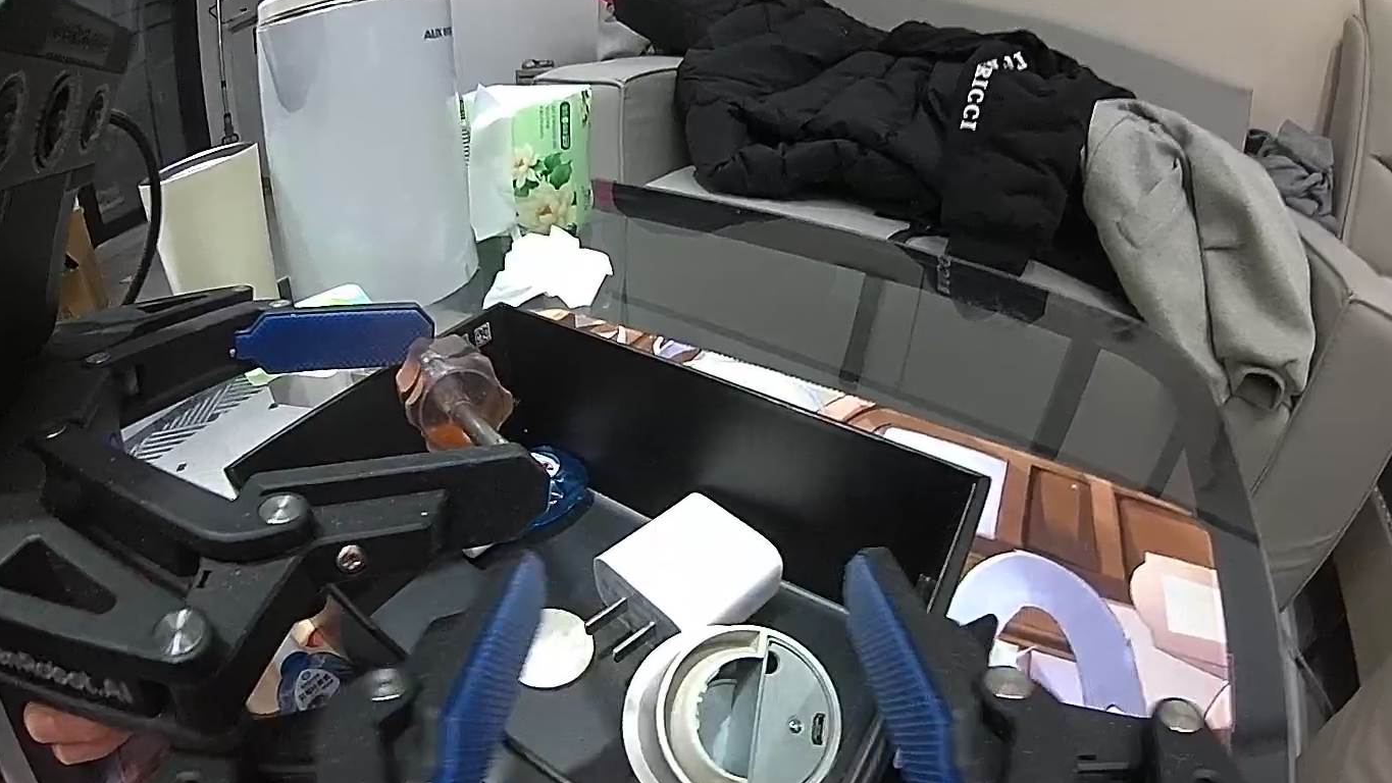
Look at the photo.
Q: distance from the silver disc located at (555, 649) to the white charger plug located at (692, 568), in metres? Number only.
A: 0.051
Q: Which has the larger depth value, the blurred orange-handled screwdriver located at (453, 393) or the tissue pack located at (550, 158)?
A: tissue pack
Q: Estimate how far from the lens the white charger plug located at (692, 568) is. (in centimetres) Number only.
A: 18.3
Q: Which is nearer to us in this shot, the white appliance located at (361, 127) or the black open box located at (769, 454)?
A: black open box
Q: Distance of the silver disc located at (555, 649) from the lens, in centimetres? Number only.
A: 18.2
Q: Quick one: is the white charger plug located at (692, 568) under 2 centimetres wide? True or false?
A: false
